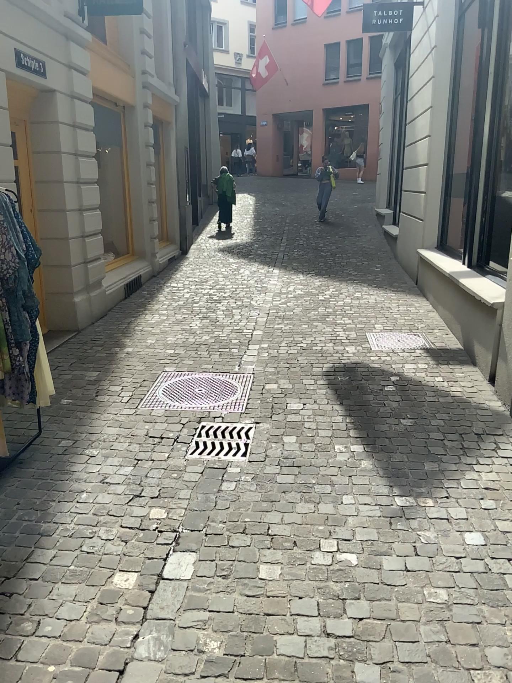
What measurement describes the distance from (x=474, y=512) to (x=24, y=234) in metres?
2.84

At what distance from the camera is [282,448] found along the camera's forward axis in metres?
3.55

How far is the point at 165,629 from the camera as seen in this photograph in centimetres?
206

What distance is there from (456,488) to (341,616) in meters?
1.19

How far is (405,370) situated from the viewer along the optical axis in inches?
193

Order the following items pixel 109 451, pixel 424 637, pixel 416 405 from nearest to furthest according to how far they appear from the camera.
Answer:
1. pixel 424 637
2. pixel 109 451
3. pixel 416 405

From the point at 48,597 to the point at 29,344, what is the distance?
158 centimetres

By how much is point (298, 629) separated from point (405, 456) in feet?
5.12

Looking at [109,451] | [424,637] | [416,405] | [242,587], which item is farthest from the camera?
[416,405]

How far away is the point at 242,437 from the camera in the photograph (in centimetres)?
372

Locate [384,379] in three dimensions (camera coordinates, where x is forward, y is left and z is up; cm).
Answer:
(473, -108, -37)

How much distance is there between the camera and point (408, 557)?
2.45 meters

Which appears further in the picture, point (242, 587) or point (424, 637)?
point (242, 587)

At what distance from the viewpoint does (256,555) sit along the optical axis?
2494mm

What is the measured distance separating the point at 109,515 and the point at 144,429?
105cm

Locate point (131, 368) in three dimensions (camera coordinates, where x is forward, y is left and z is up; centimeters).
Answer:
(482, 106, -29)

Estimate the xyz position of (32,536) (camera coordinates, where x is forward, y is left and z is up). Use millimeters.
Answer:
(2605, 1023, -928)

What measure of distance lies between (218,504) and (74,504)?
2.41ft

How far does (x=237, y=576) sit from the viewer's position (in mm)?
2354

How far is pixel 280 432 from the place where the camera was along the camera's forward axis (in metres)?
3.79

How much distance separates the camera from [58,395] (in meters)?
4.37
